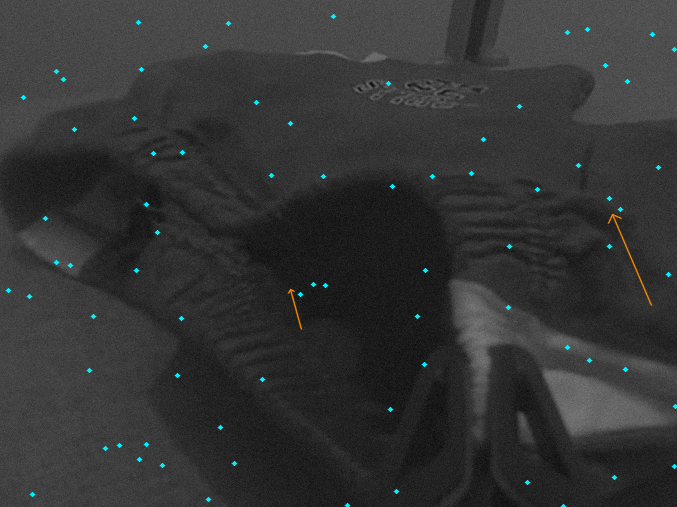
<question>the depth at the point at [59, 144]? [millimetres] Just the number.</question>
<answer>197</answer>
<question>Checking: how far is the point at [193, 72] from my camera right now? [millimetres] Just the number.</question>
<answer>215</answer>
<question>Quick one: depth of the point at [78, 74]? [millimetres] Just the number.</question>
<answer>621</answer>
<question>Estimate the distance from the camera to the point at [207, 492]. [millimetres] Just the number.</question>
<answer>164</answer>
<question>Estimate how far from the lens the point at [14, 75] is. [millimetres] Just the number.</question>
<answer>605</answer>
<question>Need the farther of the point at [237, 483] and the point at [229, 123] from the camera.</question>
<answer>point at [229, 123]</answer>
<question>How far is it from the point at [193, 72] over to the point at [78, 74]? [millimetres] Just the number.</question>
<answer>443</answer>
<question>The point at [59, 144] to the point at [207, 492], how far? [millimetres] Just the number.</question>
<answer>93</answer>
